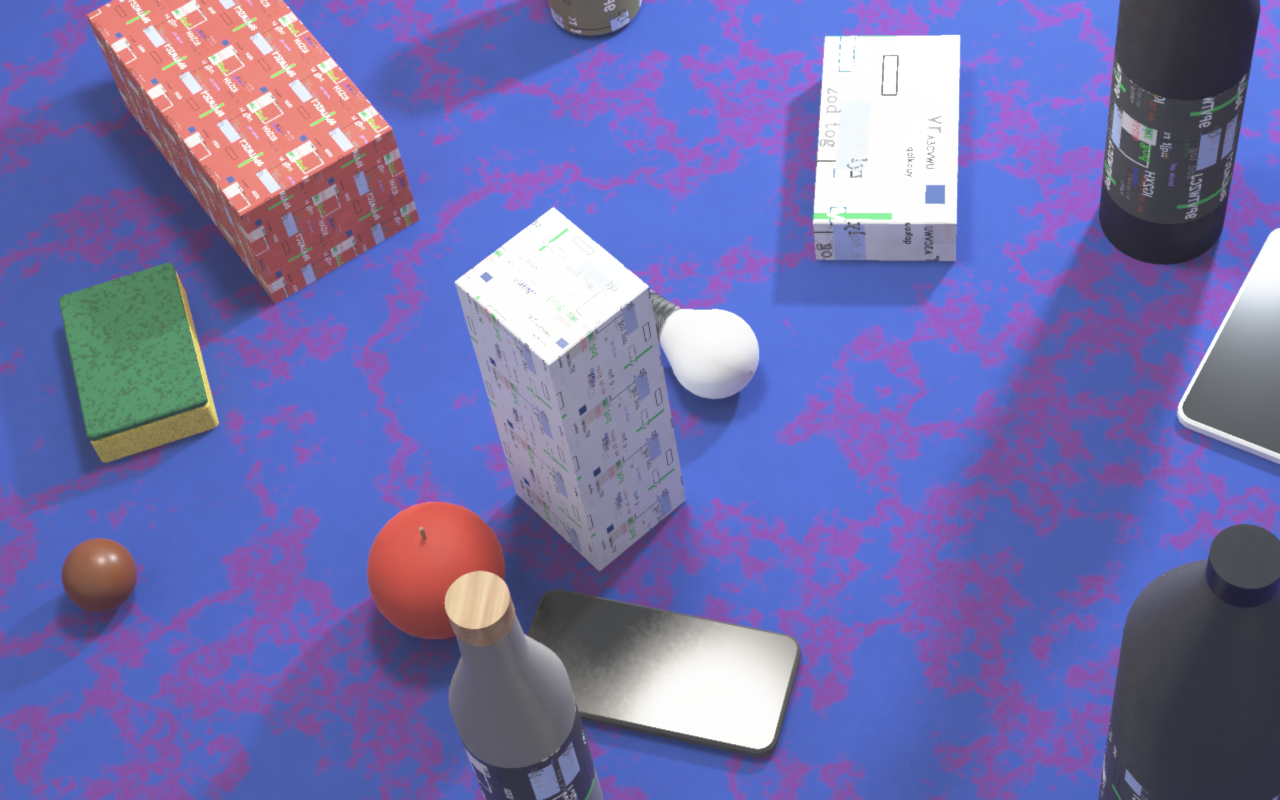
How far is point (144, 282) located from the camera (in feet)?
4.614

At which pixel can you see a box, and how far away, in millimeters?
(575, 385), 1147 millimeters

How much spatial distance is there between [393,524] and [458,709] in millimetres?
188

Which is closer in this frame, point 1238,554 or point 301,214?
point 1238,554

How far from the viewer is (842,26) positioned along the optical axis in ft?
4.942

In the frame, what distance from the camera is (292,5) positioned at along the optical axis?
5.163ft

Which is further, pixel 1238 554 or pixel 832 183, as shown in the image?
pixel 832 183

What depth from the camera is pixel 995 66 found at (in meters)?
1.472

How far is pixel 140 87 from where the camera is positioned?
1.423 meters

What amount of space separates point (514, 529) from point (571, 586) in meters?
0.053

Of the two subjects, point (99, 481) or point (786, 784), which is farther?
point (99, 481)

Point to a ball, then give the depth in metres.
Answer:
[99,575], 1.278 metres

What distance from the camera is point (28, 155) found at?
152.0 cm

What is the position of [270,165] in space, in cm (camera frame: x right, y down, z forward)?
(-22.6, -14.4, 137.0)

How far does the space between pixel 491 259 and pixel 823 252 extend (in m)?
0.301

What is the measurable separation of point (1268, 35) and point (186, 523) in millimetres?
759

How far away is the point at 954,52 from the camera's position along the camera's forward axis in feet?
4.698

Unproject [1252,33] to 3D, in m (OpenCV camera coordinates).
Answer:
(0.335, -0.200, 1.223)

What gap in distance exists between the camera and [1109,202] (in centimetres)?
135.7
